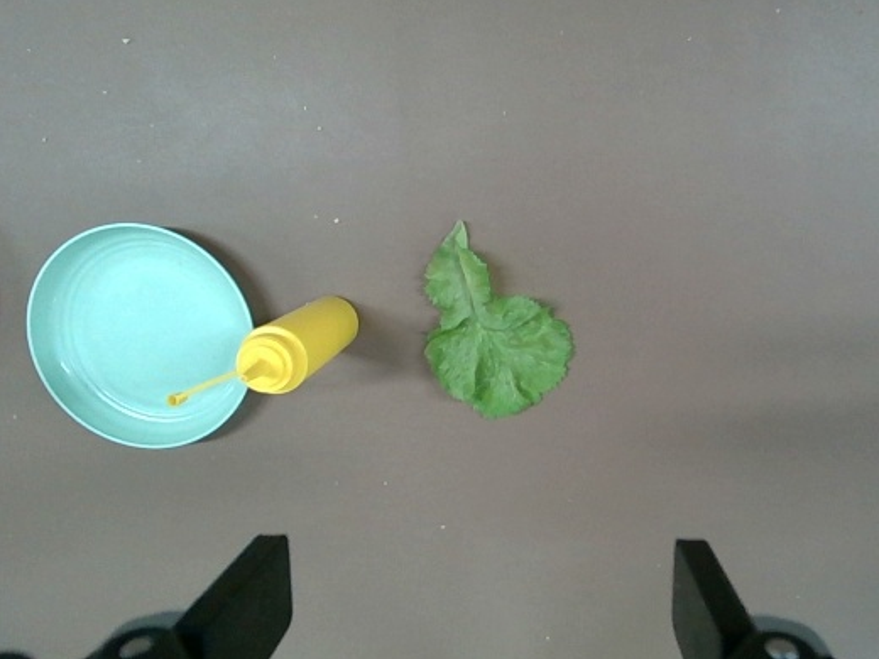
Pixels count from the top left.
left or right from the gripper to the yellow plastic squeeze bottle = left
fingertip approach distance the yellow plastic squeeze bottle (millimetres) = 262
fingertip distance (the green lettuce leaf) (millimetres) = 404
